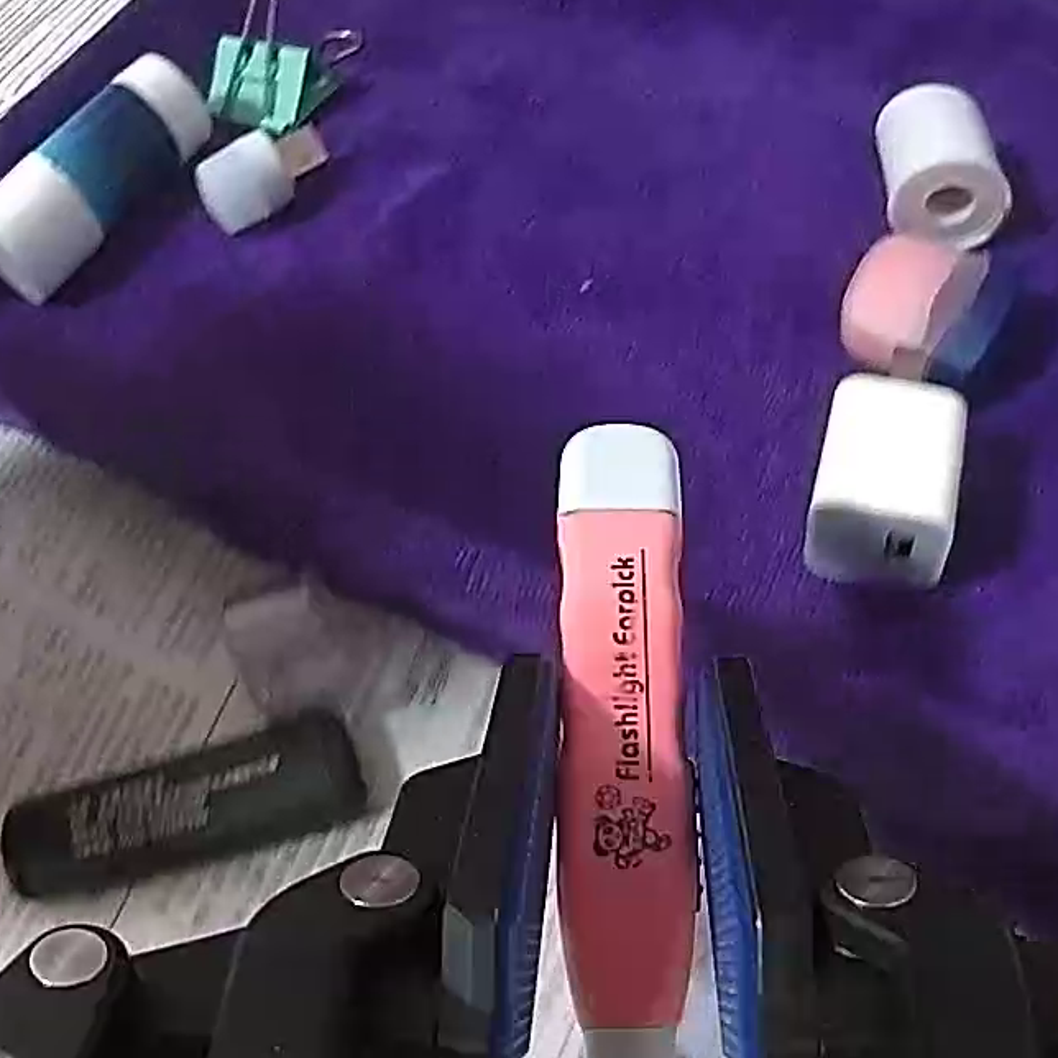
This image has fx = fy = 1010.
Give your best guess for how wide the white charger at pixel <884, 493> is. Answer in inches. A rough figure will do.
1 in
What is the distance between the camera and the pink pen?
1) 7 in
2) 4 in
2
